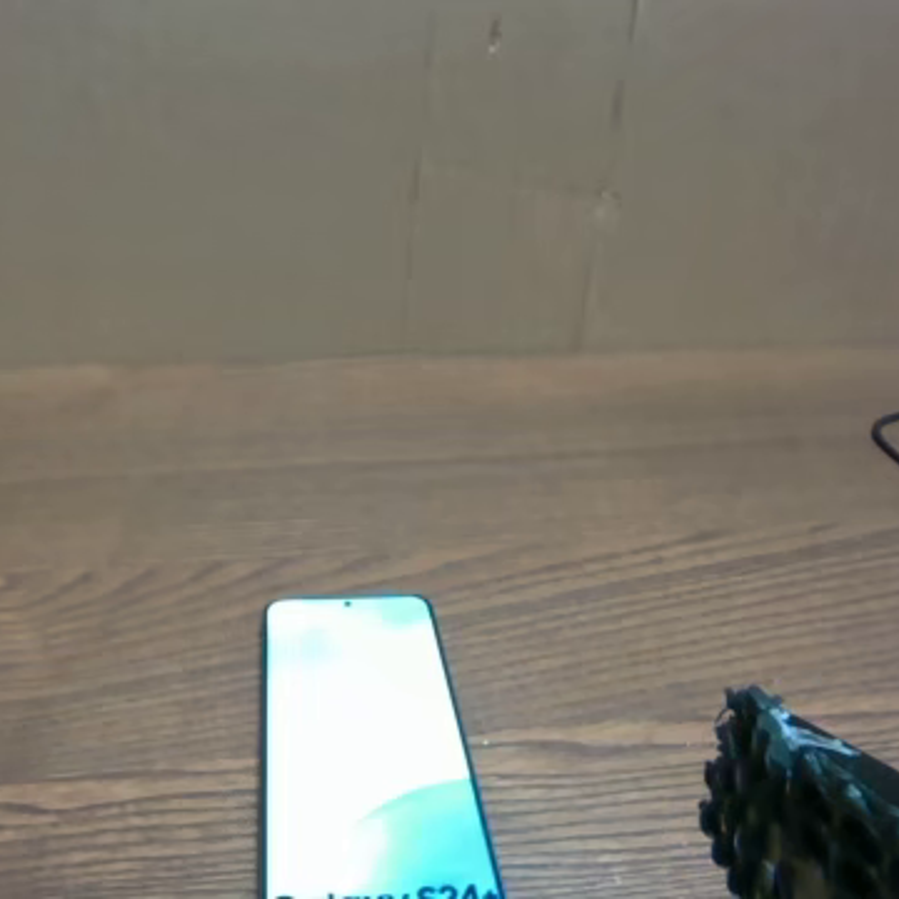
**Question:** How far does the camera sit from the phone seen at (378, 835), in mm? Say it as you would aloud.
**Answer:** Two hundred sixty-four millimetres.

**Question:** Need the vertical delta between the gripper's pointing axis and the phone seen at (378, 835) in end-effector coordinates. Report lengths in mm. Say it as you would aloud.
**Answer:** One hundred fifty-six millimetres down.

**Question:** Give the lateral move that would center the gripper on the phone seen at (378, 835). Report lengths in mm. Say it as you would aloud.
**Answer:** Twelve millimetres right.

